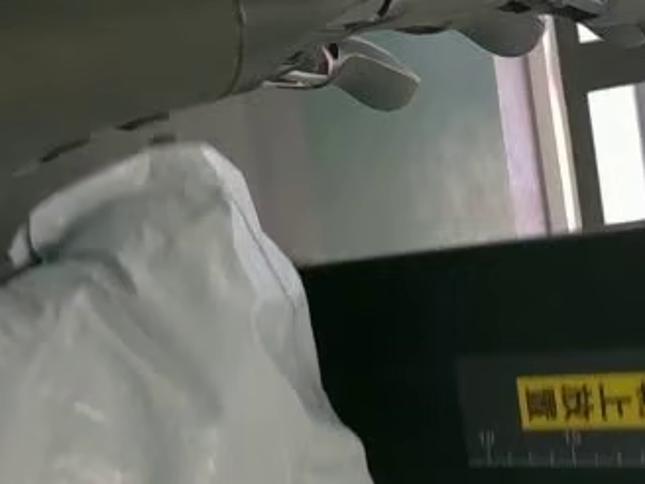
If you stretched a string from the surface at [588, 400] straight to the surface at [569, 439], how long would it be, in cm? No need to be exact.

2 cm

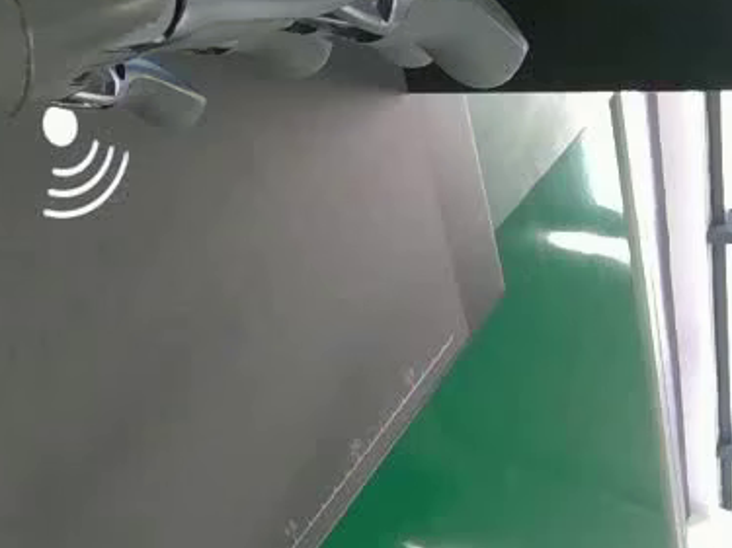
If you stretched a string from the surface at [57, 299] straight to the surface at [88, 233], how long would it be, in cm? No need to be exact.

2 cm

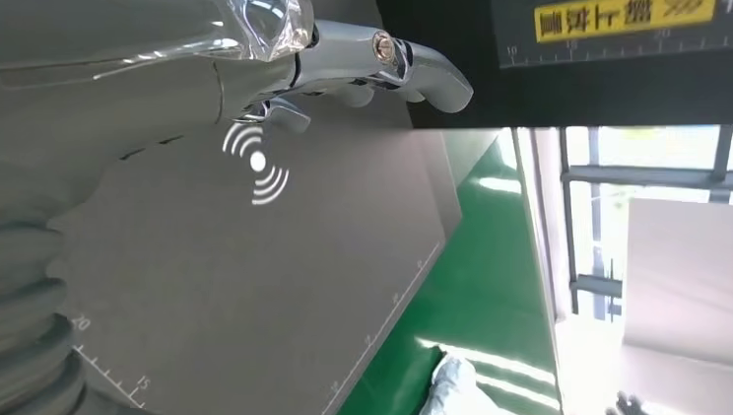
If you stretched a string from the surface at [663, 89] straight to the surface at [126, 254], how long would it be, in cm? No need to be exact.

32 cm

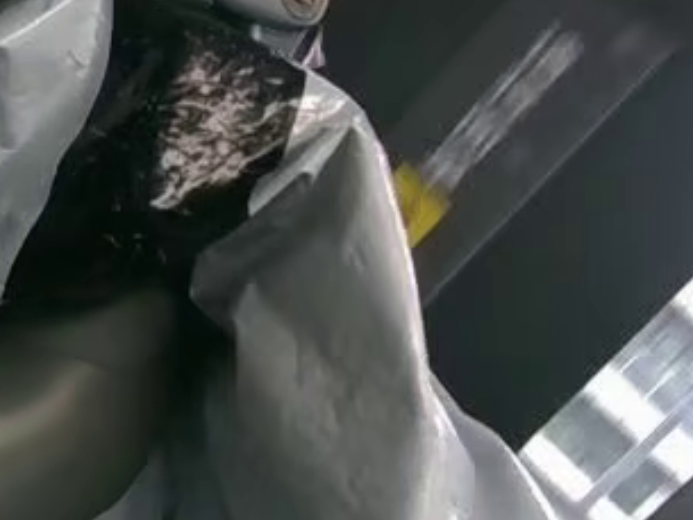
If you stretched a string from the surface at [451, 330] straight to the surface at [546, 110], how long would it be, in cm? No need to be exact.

8 cm

